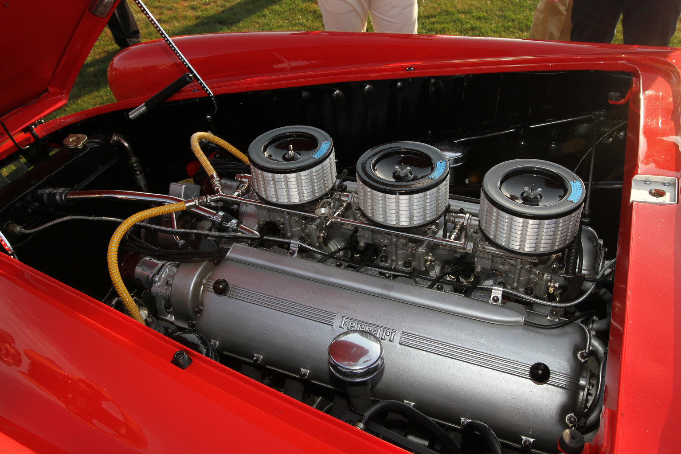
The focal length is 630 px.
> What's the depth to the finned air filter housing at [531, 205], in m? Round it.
0.96
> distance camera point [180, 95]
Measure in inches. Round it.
55
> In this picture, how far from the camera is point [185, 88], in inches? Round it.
55
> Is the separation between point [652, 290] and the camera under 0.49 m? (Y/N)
N
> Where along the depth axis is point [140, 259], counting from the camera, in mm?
1231
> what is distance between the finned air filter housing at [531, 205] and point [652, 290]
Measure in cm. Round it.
22
